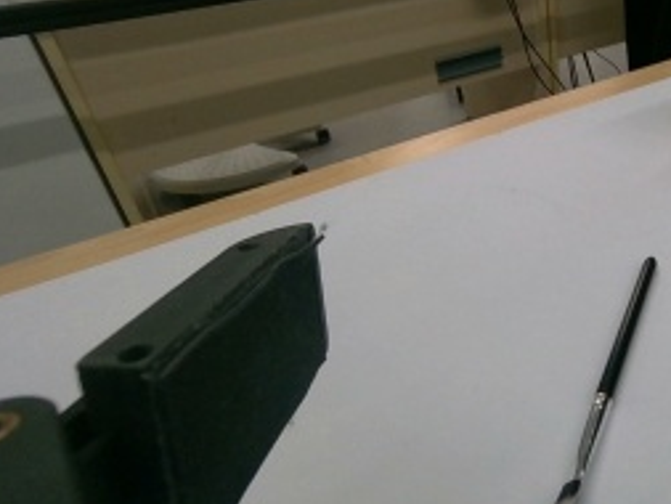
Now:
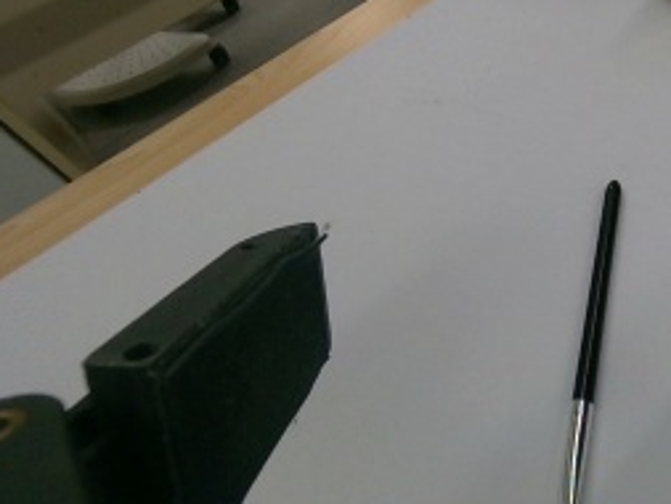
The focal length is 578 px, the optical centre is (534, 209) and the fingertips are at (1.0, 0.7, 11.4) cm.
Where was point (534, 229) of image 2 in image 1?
[578, 282]
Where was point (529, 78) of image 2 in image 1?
[588, 186]
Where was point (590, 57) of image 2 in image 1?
[642, 179]
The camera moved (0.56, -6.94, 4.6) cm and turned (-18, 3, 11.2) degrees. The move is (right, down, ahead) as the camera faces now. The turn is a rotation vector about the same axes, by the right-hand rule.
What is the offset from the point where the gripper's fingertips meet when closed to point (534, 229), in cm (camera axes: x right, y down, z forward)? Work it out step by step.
Match in image 1: (578, 282)
Lens distortion: small
Without the rotation = (578, 282) rotated by (18, -3, -11.2) degrees = (543, 93)
Shift in y = 93 - 229 = -136 px
Pixels from centre = 93 - 209 = -116 px
Depth = (focal length * move down - pixels from centre * move ahead) / shift = (578 * (-6.94) - (-116) * 4.6) / (-136) = (-4011.32 - (-533.6)) / (-136) = -3477.72 / (-136) = 25.6 cm
Right of the camera = (x - centre x) * depth / focal length = (534 - 534) * 25.6 / 578 = 0.0 cm
Down from the camera = (y - centre y) * depth / focal length = (229 - 209) * 25.6 / 578 = 0.9 cm
Offset = (right, down, depth) - fingertips = (0.0, 0.9, 25.6) - (1.0, 0.7, 11.4) = (-1.0, 0.2, 14.2) cm
Is that point where the fingertips would close? no
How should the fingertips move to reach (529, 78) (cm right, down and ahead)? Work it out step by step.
Match in image 1: (588, 186)
Lens distortion: small
Without the rotation = (588, 186) rotated by (18, -3, -11.2) degrees = (536, -11)
Shift in y = -11 - 78 = -89 px
Pixels from centre = -11 - 209 = -220 px
Depth = (focal length * move down - pixels from centre * move ahead) / shift = (578 * (-6.94) - (-220) * 4.6) / (-89) = (-4011.32 - (-1012)) / (-89) = -2999.32 / (-89) = 33.7 cm
Right of the camera = (x - centre x) * depth / focal length = (529 - 534) * 33.7 / 578 = -0.3 cm
Down from the camera = (y - centre y) * depth / focal length = (78 - 209) * 33.7 / 578 = -7.6 cm
Offset = (right, down, depth) - fingertips = (-0.3, -7.6, 33.7) - (1.0, 0.7, 11.4) = (-1.3, -8.3, 22.3) cm
Is that point where the fingertips would close? no
